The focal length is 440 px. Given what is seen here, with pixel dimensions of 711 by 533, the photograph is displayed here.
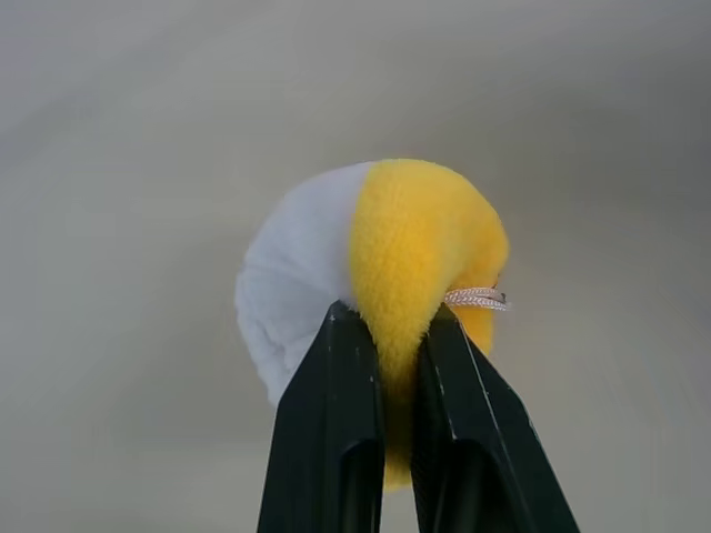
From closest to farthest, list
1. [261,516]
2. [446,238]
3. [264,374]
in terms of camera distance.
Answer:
[261,516] < [446,238] < [264,374]

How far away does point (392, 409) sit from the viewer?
69mm

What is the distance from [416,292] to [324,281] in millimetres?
25

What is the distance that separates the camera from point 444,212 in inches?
3.29

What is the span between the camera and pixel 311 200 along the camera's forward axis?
98mm

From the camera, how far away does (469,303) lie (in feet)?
0.316

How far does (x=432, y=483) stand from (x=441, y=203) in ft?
0.158

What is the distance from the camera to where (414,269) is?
72 millimetres

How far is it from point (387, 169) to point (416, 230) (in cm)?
1.5

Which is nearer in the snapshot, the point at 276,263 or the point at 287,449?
the point at 287,449

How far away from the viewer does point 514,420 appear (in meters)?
0.062

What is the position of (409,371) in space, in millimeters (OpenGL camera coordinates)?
(8, -16, -69)

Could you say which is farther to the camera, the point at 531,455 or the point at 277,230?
the point at 277,230

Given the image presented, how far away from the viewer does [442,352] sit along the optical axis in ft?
0.218

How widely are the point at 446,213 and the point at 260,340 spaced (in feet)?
0.195

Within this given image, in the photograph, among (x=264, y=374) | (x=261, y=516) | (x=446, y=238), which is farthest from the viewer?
(x=264, y=374)

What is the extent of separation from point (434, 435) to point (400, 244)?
0.030m

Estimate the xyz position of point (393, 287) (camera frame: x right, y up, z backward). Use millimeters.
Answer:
(6, -3, -71)

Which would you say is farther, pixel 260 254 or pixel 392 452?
pixel 260 254

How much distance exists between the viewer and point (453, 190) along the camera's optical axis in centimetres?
8.9

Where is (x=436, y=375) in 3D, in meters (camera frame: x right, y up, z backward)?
(0.012, -0.016, -0.064)

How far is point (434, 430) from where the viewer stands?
0.203 ft
